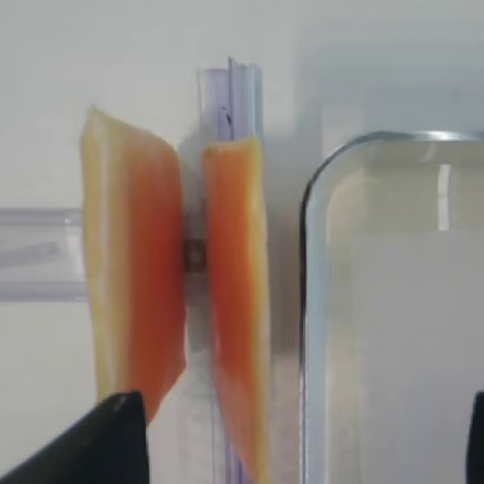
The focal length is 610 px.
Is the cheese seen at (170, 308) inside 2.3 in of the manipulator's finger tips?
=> No.
